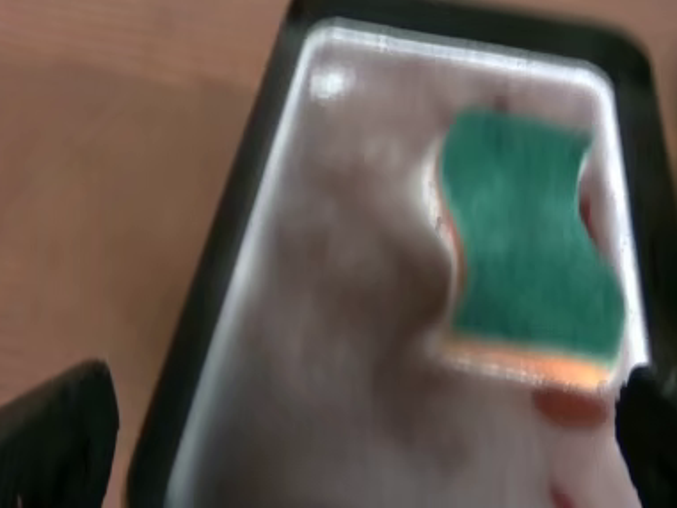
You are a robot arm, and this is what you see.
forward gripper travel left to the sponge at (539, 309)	13 cm
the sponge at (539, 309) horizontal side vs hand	right
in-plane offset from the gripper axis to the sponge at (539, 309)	7 cm right, 8 cm down
